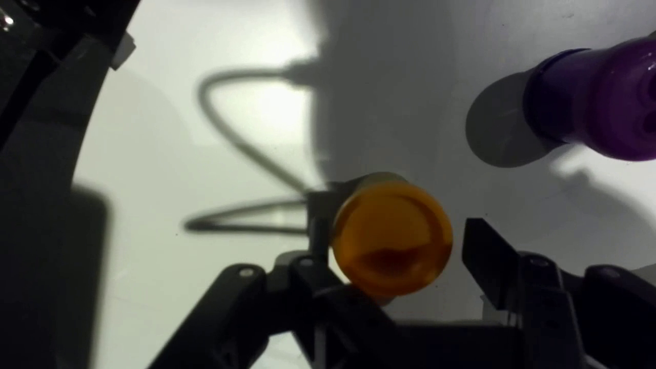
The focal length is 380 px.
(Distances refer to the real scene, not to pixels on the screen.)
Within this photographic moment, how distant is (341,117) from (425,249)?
82 millimetres

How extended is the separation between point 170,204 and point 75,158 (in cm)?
5.9

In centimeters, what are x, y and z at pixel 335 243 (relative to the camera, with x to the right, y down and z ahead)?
(0.2, 2.4, 16.1)

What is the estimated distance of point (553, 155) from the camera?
0.649 ft

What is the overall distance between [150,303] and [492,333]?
0.707 feet

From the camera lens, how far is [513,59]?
0.19 metres

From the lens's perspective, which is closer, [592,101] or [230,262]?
[592,101]

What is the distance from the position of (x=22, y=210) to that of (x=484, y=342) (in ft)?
0.86

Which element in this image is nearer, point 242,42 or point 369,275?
point 369,275

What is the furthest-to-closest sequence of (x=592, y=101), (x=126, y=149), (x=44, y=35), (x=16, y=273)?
1. (x=16, y=273)
2. (x=126, y=149)
3. (x=44, y=35)
4. (x=592, y=101)

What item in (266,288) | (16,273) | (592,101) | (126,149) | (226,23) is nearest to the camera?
(266,288)

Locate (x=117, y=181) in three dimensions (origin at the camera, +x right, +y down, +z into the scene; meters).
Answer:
(-0.123, -0.003, 0.217)

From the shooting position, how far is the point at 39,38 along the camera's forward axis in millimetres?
161

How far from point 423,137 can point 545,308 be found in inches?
4.75

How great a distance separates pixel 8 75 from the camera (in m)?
0.20

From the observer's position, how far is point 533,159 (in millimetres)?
199

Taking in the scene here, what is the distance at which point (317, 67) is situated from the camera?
7.59 inches

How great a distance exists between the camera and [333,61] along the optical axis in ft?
0.63

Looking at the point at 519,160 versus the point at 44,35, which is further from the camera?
the point at 519,160

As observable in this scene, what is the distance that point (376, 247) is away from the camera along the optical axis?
0.16 meters

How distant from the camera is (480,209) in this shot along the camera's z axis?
20.8 cm

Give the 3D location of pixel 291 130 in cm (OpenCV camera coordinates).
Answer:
(-2.1, -3.0, 20.2)

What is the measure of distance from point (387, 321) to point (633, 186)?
0.19m
